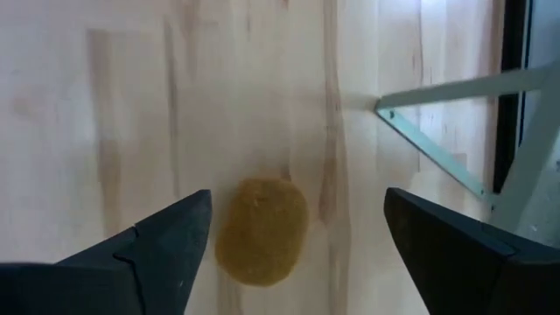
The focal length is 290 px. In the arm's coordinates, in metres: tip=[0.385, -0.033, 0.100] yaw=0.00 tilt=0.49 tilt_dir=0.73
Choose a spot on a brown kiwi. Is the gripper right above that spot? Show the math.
Brown kiwi: pixel (261, 232)
Spot straight below the gripper: (239, 174)
Error right in the image: about 0.005 m
Error up in the image: about -0.032 m
Image right, in the arm's axes = (cos(yaw), sin(yaw)) = (cos(0.00), sin(0.00)) = (1.000, 0.000)
Image up, in the arm's axes = (-sin(yaw), cos(yaw)) = (0.000, 1.000)
Move = error right * image right + error up * image up = 0.005 * (1.000, 0.000) + (-0.032) * (0.000, 1.000) = (0.005, -0.032) m
New position = tip + move = (0.385, -0.033) + (0.005, -0.032) = (0.390, -0.065) m
Length of the move = sqrt(0.005^2 + (-0.032)^2) = 0.032 m
Lined up (within 0.02 m)? 0.032 >= 0.02, so no
